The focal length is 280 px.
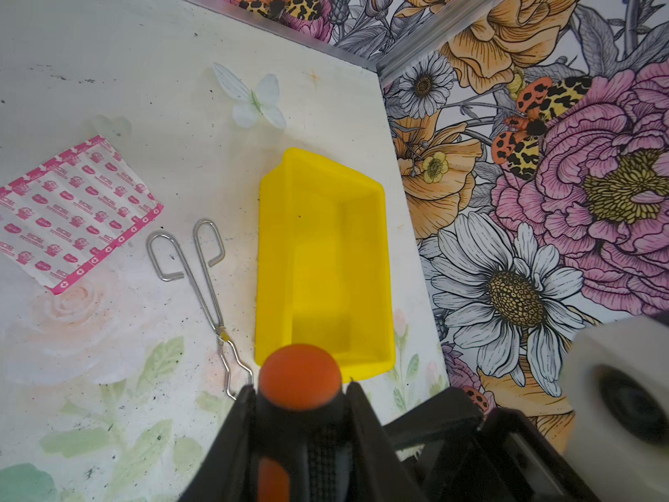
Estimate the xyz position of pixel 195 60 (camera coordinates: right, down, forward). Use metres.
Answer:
(-0.173, -0.222, 0.325)

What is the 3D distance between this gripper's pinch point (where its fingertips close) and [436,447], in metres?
0.093

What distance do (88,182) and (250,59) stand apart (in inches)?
10.69

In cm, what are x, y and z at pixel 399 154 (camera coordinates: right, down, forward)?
(15.1, -22.0, 70.0)

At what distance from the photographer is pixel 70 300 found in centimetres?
21.5

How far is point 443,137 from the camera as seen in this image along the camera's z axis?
626 millimetres

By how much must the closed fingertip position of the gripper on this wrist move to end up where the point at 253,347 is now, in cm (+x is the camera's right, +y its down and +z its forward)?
(-8.5, 5.8, 23.2)

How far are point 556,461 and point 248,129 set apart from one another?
39.2 cm

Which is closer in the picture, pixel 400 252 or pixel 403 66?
pixel 400 252

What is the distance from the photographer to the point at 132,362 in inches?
9.47

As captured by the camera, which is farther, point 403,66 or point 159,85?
point 403,66

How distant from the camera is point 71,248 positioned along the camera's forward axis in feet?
0.714

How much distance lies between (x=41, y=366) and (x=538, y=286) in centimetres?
69.6

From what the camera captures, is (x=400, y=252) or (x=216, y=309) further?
(x=400, y=252)

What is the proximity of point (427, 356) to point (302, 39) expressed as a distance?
59.8cm

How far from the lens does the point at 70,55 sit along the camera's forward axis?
23.5 centimetres

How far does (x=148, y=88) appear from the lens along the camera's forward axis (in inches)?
11.09

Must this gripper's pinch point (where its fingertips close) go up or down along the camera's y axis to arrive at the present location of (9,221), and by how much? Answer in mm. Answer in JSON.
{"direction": "up", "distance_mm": 69}

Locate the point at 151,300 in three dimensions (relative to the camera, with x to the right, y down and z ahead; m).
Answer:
(-0.180, 0.045, 0.257)

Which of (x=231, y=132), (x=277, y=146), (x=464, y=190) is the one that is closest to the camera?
(x=231, y=132)

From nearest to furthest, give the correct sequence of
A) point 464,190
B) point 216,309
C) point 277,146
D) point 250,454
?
point 250,454 < point 216,309 < point 277,146 < point 464,190

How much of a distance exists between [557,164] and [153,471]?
676 millimetres

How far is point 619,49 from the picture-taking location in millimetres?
447

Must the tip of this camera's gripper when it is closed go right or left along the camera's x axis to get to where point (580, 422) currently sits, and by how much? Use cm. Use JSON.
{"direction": "right", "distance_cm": 10.1}

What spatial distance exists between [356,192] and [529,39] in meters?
0.396

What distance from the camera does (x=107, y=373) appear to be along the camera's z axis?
0.743 feet

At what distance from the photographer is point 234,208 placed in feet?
1.096
